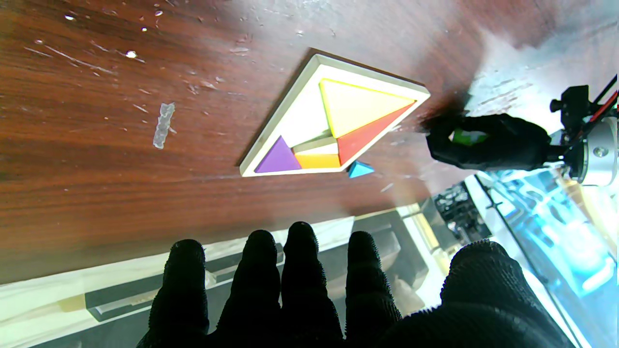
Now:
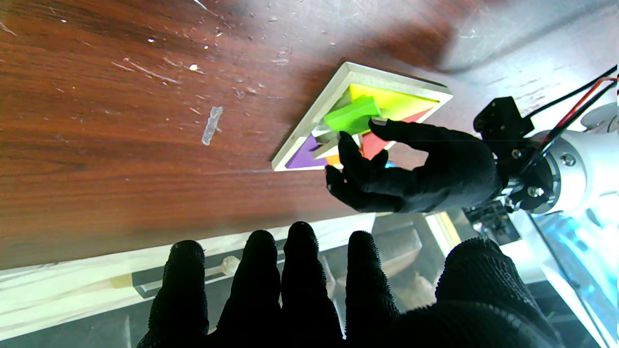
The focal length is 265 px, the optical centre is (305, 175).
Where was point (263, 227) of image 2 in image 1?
[237, 236]
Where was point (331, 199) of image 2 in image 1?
[308, 204]
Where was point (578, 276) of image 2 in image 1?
[546, 271]
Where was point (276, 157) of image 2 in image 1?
[244, 161]
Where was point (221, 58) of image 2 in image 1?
[165, 44]
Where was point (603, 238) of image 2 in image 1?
[567, 234]
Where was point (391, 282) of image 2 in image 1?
hidden
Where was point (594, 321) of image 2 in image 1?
[562, 314]
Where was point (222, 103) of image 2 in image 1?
[173, 100]
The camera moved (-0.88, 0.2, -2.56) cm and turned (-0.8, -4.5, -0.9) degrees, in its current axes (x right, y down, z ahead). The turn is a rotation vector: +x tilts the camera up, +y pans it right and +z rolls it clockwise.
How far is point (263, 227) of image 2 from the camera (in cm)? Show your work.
Match in image 1: (237, 236)
Lens distortion: small
With the camera's turn undone = (237, 236) rotated by (0.8, 4.5, 0.9) degrees = (258, 230)
Disparity in x = 258 - 263 = -5 px, too small to triangulate
Depth ≈ 60.5 cm
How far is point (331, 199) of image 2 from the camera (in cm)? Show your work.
Match in image 1: (308, 204)
Lens distortion: small
With the camera's turn undone = (308, 204) rotated by (0.8, 4.5, 0.9) degrees = (328, 201)
Disparity in x = 328 - 331 = -3 px, too small to triangulate
Depth ≈ 57.0 cm
